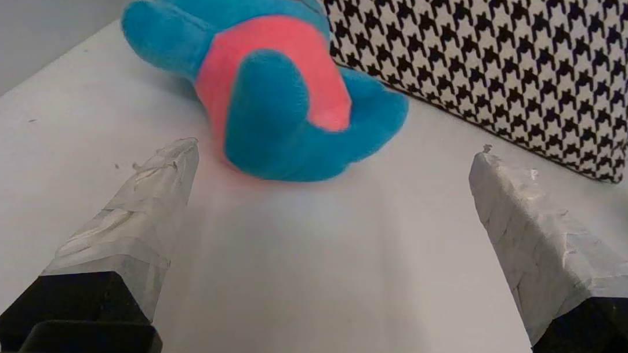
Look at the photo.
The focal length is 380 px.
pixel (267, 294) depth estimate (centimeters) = 16.5
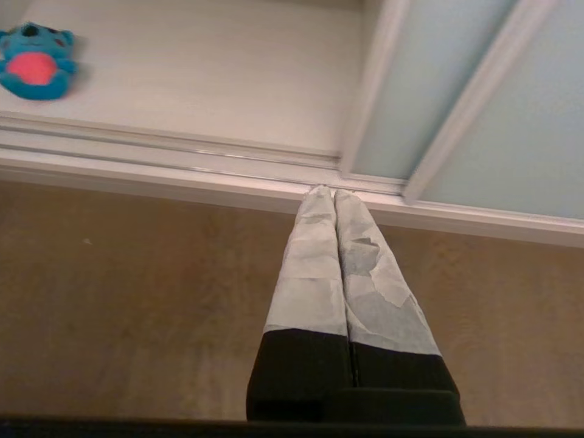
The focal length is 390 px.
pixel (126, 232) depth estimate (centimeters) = 72.5
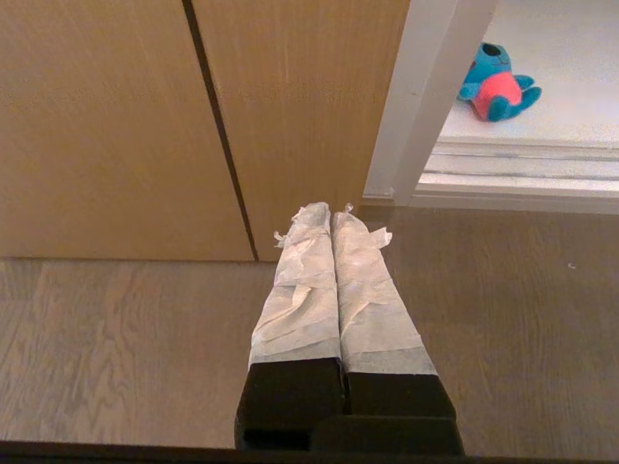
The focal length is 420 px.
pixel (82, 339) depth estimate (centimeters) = 66.7
